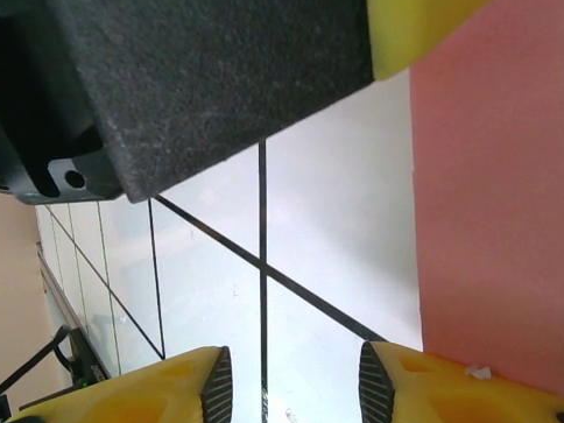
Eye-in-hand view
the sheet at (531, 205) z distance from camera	74 mm
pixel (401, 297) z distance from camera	104 mm
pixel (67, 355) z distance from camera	519 mm
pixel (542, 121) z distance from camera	70 mm
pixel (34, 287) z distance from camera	663 mm
